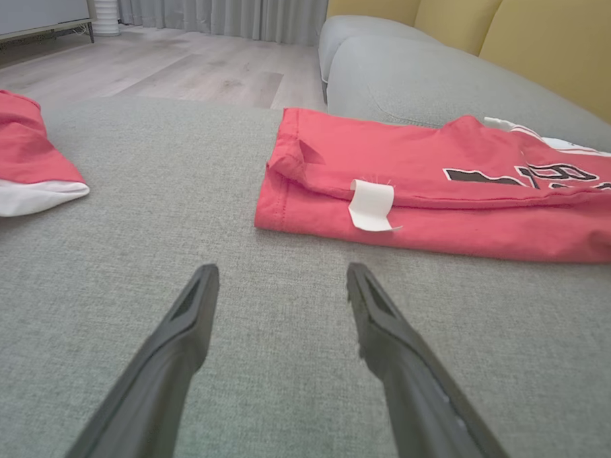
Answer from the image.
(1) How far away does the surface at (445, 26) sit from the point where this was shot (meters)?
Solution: Approximately 1.872 meters.
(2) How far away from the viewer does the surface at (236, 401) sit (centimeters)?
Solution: 12.6 centimeters, roughly.
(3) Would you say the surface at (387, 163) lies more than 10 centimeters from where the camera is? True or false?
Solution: True.
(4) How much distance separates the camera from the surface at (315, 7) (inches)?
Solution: The camera is 124.9 inches from the surface at (315, 7).
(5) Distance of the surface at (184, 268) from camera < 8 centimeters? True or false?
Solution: False.
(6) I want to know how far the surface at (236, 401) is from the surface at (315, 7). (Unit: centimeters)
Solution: Roughly 372.4 centimeters.
